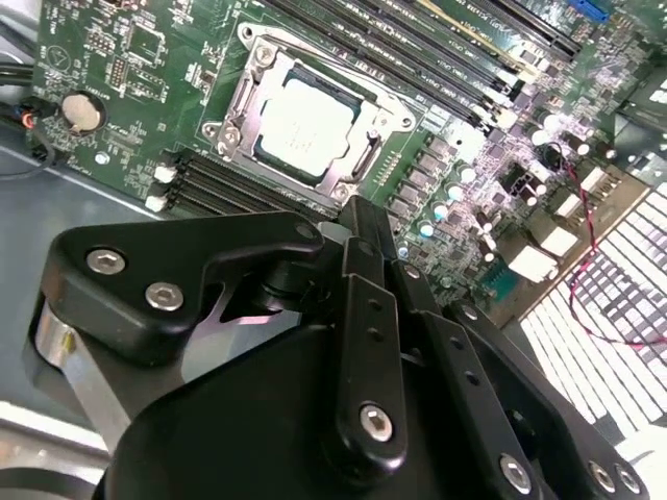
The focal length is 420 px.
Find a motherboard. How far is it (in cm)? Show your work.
Location: (445, 111)
Opposite edges: (62, 152), (618, 152)
Span in the image = 618 - 62 = 556 px
True span ≈ 31.4 cm
Depth = focal length * true span / span in the image = 420 * 31.4 / 556 = 23.7 cm
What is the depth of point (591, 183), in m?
0.224
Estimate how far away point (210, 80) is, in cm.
21.9
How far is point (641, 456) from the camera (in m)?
0.154
